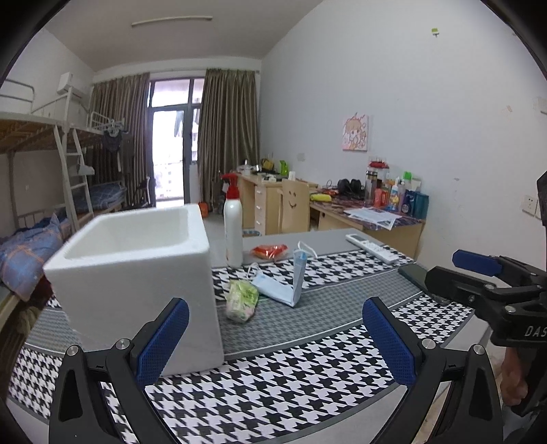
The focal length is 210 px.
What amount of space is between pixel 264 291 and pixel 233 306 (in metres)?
0.077

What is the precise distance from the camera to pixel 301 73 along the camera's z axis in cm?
202.7

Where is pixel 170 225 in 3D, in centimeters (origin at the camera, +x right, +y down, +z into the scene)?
(-15.7, -1.9, 28.7)

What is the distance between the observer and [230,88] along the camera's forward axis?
3.119 m

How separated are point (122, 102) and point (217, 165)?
2.313 m

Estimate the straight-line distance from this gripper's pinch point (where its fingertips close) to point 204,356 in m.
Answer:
0.143

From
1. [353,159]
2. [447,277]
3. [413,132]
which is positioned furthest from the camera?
[353,159]

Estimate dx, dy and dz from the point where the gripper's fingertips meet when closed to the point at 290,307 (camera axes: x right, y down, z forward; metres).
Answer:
(0.026, 0.082, 0.210)

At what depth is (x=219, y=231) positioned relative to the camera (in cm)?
278.3

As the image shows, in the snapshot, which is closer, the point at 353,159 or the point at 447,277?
the point at 447,277

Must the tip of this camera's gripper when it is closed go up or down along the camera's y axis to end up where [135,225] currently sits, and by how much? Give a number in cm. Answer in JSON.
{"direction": "up", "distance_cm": 5.4}

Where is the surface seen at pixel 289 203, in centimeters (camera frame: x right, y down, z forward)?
(9.6, -23.7, 140.8)

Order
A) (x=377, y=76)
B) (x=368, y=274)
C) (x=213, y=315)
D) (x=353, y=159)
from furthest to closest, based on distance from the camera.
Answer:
(x=353, y=159) → (x=377, y=76) → (x=368, y=274) → (x=213, y=315)

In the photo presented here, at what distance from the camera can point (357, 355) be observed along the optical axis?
0.240 m

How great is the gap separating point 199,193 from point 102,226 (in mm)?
3800

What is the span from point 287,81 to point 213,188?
213.8 cm

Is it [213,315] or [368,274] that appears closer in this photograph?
[213,315]

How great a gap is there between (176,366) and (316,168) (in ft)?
7.106

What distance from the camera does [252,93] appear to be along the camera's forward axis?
3309mm

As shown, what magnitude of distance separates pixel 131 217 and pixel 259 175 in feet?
8.023

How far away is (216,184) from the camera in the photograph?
11.180ft

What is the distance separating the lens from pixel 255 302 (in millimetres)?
338

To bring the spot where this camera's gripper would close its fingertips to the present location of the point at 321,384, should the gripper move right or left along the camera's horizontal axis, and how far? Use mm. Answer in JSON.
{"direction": "right", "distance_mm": 55}

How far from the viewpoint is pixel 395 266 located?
0.483m

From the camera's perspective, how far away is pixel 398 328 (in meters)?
0.074

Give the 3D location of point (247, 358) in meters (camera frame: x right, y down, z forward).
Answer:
(-0.036, 0.154, 0.238)
